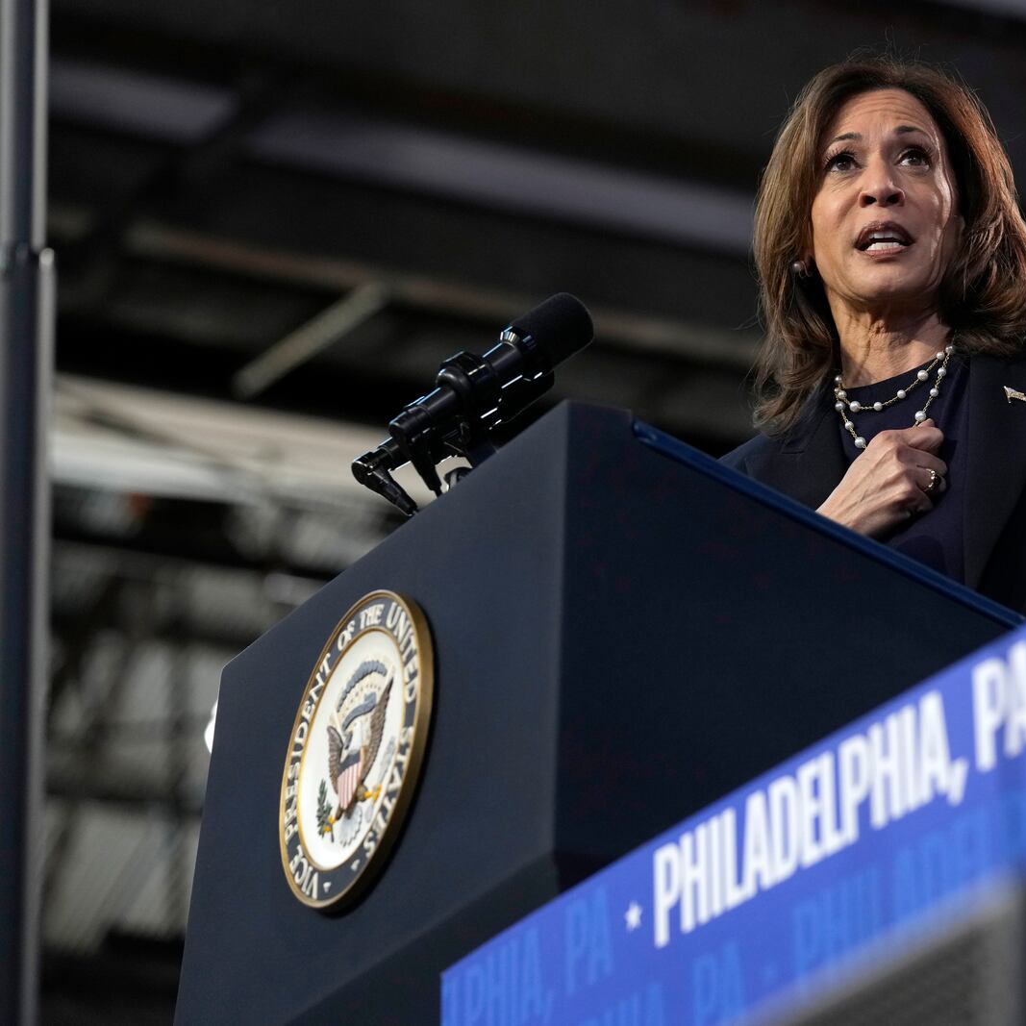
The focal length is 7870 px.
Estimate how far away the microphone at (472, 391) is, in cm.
581.9
